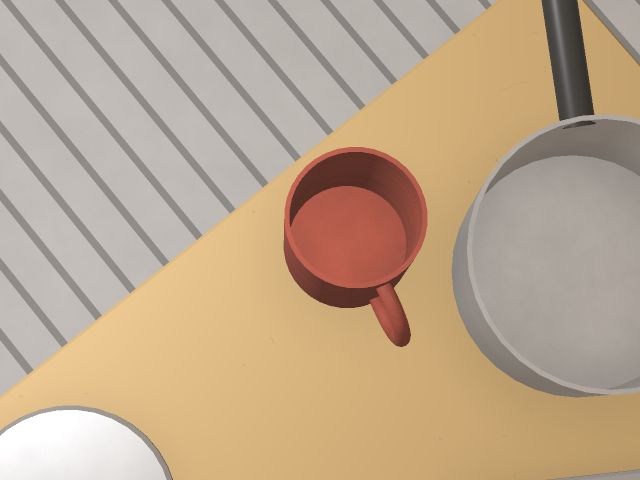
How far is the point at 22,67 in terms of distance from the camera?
1.57m

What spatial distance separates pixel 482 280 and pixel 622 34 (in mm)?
769

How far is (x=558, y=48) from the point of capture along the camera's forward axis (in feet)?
2.77

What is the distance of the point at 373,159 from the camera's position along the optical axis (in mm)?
835

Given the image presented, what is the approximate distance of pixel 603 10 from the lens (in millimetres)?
1603

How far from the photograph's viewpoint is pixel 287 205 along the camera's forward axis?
0.82 metres

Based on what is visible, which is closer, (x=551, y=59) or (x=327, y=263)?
(x=551, y=59)

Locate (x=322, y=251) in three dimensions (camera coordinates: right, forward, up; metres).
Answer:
(0.002, 0.918, -0.008)

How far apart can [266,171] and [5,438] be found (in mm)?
722

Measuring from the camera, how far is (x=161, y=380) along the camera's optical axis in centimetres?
90.6

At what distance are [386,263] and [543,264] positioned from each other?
10.4cm

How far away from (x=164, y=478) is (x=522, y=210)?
293 mm

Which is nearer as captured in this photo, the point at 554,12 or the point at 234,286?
the point at 554,12

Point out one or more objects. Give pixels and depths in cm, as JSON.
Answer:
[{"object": "mug", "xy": [355, 232], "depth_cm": 92.1}]

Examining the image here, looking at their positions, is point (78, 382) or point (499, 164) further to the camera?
point (78, 382)

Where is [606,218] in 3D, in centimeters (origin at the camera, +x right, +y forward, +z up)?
(19.1, 92.8, 1.4)

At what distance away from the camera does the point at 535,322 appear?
36.04 inches

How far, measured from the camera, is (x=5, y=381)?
1517mm
